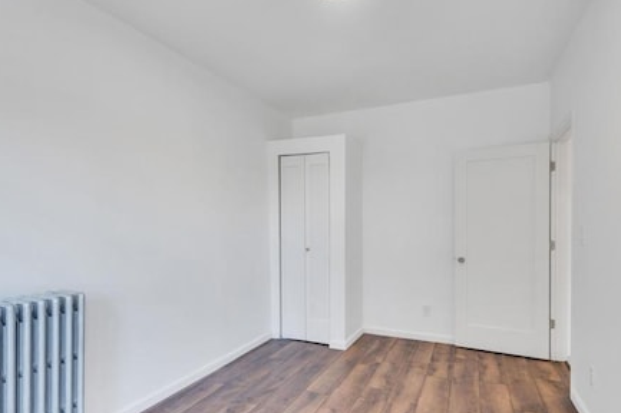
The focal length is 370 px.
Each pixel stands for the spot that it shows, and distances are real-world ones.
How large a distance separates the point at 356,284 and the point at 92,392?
105 inches

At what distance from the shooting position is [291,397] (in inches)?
105

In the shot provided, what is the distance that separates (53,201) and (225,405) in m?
1.75

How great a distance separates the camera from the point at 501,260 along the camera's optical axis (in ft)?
11.8

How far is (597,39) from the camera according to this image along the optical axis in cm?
220

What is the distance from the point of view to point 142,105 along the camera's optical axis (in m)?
2.49

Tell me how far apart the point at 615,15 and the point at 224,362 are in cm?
354

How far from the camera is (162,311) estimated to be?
260 centimetres

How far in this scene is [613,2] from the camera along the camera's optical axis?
1.97 meters

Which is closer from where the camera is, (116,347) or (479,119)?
(116,347)

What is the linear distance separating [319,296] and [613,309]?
96.6 inches

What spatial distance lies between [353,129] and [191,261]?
249cm

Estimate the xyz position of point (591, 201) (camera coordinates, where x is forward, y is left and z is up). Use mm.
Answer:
(2238, -1648, 23)

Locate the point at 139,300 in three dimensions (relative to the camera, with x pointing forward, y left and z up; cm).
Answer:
(244, 117, -65)

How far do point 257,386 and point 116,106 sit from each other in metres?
2.28

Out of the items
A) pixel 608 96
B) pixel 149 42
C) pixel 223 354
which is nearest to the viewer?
pixel 608 96

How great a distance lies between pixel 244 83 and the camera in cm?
351

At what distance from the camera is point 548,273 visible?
3417mm

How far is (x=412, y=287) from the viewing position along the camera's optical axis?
4034 mm

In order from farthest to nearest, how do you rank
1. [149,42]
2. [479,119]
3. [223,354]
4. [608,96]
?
1. [479,119]
2. [223,354]
3. [149,42]
4. [608,96]

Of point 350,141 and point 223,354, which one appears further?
point 350,141

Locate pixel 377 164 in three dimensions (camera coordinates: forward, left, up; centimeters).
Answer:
(425, -76, 47)

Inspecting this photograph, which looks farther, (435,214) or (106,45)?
(435,214)
